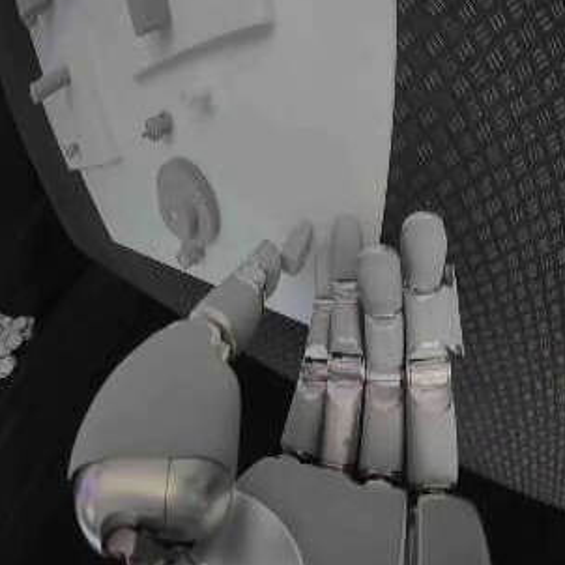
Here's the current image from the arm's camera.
Query: The spot at 268,191 — depth (millimetres)?
Result: About 155 mm.
Query: How far does the spot at 137,122 sit from the spot at 268,191 (millimetres)?
Result: About 124 mm.
Query: Find the depth of the spot at 88,100. In millimetres, please.
Result: About 165 mm.
Query: How far does the camera sit from the spot at 197,246 (millimetres)?
Result: About 207 mm.
